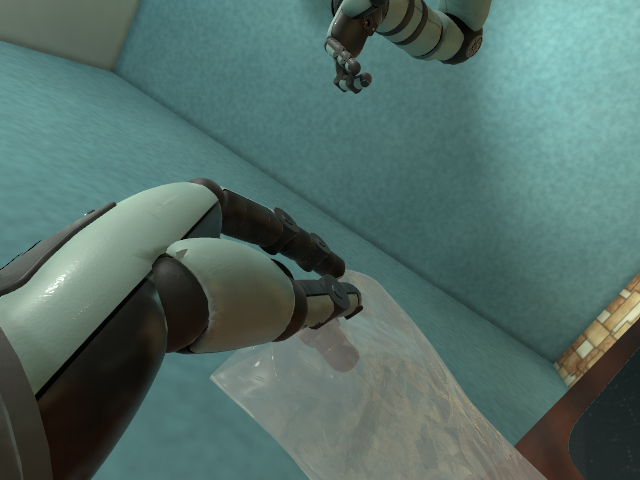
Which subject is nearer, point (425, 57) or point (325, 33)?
point (425, 57)

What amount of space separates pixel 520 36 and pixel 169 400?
5.524 feet

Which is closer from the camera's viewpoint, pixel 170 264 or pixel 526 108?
pixel 170 264

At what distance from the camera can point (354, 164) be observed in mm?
1751

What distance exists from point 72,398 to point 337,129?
69.36 inches

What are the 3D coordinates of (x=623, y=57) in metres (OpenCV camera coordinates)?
(1.094, -0.658, 1.457)

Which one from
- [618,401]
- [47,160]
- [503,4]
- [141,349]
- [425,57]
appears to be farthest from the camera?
[503,4]

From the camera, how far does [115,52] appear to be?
6.166ft

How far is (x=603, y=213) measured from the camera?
1.567 m

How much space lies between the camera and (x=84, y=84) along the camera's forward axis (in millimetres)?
1510

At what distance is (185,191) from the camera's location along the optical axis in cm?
10.2

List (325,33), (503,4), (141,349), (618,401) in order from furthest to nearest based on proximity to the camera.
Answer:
(325,33) → (503,4) → (618,401) → (141,349)

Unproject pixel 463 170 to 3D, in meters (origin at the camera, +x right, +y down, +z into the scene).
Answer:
(0.587, -0.284, 1.654)

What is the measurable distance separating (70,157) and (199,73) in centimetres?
105.2

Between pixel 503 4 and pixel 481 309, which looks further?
pixel 481 309

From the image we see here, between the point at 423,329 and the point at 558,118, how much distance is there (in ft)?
3.260

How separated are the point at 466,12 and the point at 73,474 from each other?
76.1 centimetres

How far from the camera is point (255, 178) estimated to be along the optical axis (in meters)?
1.685

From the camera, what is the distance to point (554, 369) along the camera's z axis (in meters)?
1.661

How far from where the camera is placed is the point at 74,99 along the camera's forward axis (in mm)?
1306

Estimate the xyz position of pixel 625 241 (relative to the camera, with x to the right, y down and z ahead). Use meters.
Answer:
(1.185, 0.006, 1.568)

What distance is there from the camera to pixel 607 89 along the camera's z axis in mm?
1486

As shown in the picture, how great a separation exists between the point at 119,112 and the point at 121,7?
65.9cm
